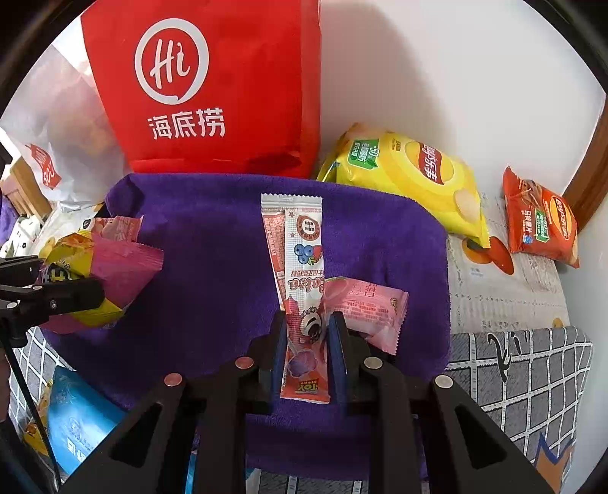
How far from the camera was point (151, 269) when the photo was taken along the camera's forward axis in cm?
14.1

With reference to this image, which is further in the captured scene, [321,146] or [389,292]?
[321,146]

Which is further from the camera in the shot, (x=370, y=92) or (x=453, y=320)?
(x=370, y=92)

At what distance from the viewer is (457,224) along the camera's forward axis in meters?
0.19

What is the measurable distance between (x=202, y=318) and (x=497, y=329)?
24.4 centimetres

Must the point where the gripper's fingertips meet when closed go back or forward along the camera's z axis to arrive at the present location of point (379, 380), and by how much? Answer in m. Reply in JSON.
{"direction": "back", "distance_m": 0.061}

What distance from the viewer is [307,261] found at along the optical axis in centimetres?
11.7

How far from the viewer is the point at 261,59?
4.36 inches

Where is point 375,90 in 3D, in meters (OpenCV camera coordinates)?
(0.077, -0.194, 0.211)

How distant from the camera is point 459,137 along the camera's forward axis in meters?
0.23

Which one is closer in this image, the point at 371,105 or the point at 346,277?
the point at 346,277

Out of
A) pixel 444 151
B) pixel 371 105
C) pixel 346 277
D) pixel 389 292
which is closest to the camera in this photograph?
pixel 389 292

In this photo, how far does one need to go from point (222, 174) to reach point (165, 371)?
0.17 meters

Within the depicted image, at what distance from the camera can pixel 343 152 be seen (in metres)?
0.20

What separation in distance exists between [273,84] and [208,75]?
54 mm

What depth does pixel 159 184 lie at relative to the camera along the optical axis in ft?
0.69

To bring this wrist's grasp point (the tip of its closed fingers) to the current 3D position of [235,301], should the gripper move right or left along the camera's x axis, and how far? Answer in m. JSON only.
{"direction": "left", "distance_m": 0.055}

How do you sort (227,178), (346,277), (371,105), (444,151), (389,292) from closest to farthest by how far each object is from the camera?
(389,292), (346,277), (227,178), (371,105), (444,151)

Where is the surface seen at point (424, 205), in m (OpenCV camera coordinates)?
(0.105, -0.048, 0.190)

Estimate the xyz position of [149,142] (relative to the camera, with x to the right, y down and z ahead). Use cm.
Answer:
(-16.7, -12.3, 18.2)

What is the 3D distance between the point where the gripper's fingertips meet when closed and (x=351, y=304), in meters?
0.03

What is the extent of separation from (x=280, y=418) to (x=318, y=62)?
285 millimetres

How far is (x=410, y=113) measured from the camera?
0.734ft

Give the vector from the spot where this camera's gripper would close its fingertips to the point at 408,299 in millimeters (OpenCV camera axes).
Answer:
(66, -9, 16)

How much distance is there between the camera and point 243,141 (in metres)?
0.17

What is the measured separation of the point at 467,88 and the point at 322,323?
302mm

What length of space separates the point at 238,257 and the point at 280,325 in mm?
101
